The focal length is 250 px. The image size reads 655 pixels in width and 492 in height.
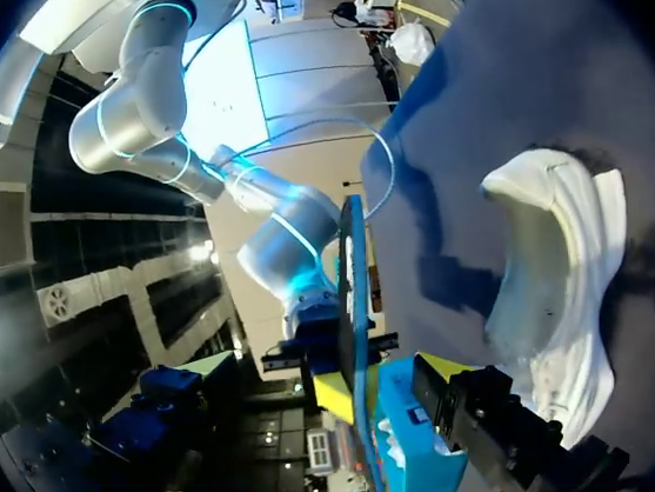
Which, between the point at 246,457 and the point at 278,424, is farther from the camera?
the point at 278,424

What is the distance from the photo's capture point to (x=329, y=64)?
192.8 cm

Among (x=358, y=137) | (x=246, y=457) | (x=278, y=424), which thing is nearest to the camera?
(x=358, y=137)

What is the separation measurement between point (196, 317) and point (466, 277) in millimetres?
6518

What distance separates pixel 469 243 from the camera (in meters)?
0.33

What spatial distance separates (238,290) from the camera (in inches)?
89.89

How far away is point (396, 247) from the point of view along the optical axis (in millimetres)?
685

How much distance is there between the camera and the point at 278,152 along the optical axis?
1.96m

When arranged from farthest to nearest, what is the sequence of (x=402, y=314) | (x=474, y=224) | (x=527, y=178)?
(x=402, y=314) → (x=474, y=224) → (x=527, y=178)

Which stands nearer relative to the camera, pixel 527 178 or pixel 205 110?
pixel 527 178

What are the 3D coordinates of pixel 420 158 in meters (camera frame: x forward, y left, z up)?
(0.434, -0.177, 0.170)

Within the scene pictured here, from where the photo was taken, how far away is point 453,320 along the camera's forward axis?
0.40m

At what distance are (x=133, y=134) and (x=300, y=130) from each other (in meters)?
1.92

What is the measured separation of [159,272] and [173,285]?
54.7cm

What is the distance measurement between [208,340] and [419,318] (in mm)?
6643

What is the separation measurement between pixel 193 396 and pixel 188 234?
6894mm

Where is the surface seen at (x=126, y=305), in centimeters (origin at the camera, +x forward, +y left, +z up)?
(336.6, 369.8, -101.6)

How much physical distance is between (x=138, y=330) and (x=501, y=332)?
5.20 meters

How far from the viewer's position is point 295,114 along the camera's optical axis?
1890 millimetres

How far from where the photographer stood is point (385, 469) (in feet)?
1.67

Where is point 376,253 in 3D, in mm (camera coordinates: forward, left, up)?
(929, -187, -28)

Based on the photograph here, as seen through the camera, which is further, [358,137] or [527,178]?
[358,137]

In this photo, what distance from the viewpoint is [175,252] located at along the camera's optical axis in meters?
5.23
